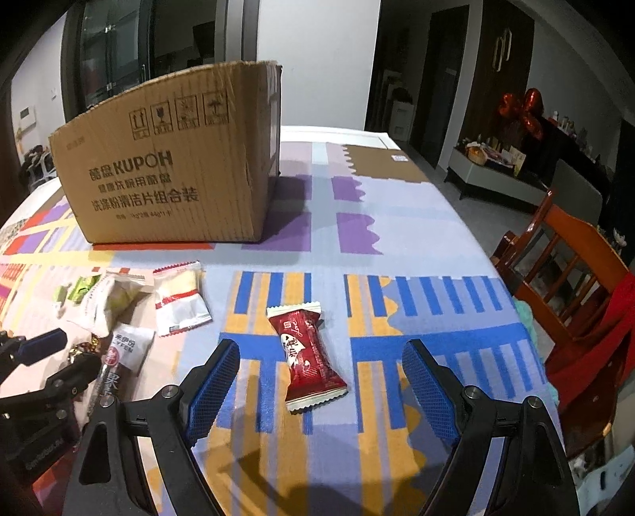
For the spot at (494, 306) versus the red candy packet seen at (305, 353), closer to the camera is the red candy packet seen at (305, 353).
Measured from the camera, the spot at (118, 199) is 0.159 meters away.
Between the spot at (173, 108) and the spot at (343, 83), the one closer to the camera is the spot at (173, 108).
Straight-line distance, the spot at (494, 306) to the red candy packet seen at (305, 353): 0.173 meters.
The spot at (427, 133) appears at a camera distance of 2.468 meters.
The distance from the spot at (347, 259) to the spot at (503, 372) is 0.161 meters.
Judging by eye, the spot at (347, 259) is 0.207 meters from the camera.
